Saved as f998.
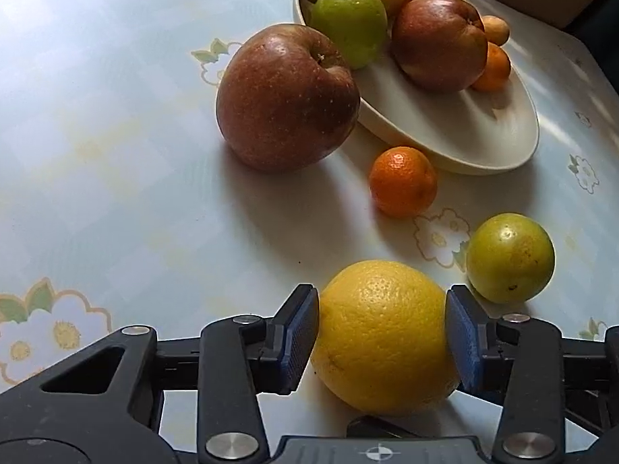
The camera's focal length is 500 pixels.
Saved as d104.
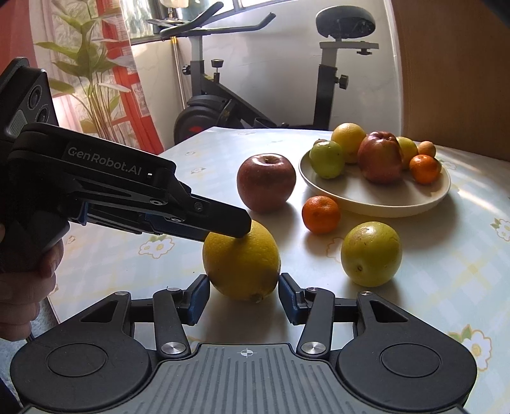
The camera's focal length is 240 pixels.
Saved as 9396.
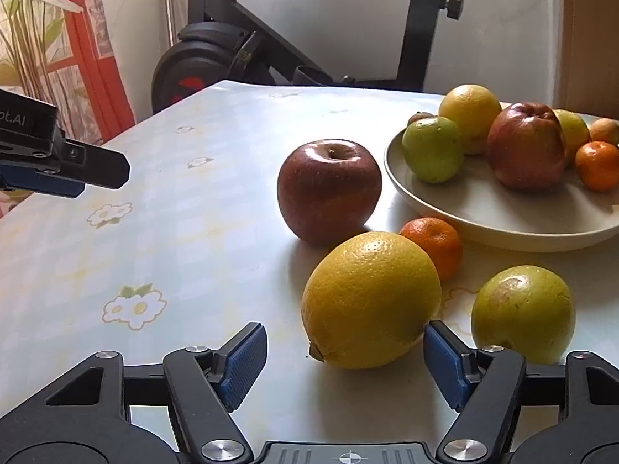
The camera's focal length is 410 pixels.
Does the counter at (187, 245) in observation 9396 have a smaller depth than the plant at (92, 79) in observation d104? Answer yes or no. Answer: Yes
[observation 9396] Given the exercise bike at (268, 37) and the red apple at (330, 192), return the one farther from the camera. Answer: The exercise bike
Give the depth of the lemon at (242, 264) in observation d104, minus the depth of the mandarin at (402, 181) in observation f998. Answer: -120 millimeters
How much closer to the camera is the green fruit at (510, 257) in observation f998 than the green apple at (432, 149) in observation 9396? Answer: 42 millimeters
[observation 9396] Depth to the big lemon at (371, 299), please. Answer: Approximately 133 millimeters
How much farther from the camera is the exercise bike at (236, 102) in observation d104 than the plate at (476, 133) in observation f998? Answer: 582 millimeters
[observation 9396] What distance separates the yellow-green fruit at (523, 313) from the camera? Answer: Approximately 148 millimeters
